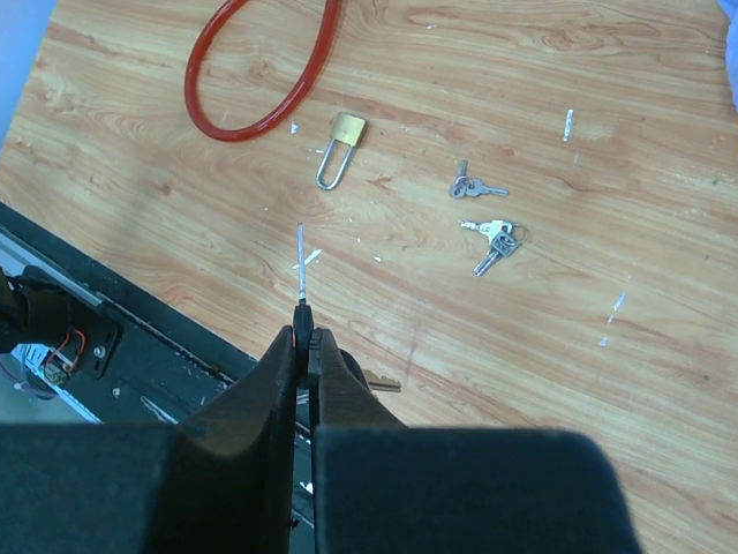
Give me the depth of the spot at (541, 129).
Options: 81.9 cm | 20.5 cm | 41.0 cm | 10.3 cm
41.0 cm

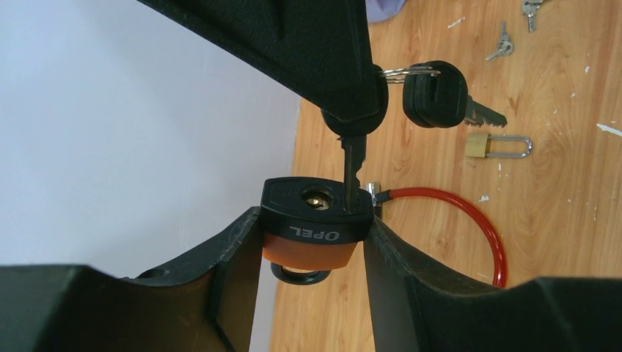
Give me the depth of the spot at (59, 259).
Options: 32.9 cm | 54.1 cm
54.1 cm

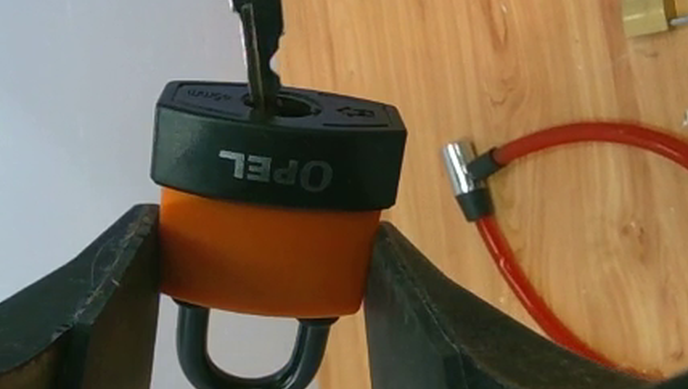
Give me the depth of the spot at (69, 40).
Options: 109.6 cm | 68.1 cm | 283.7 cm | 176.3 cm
68.1 cm

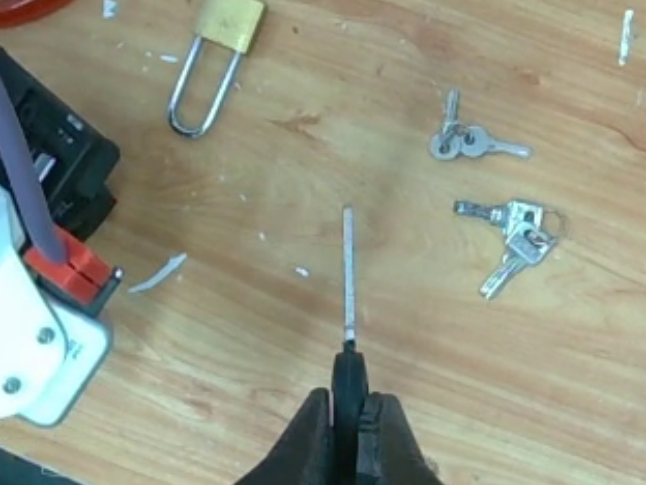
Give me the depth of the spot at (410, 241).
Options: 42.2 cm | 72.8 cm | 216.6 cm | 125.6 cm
42.2 cm

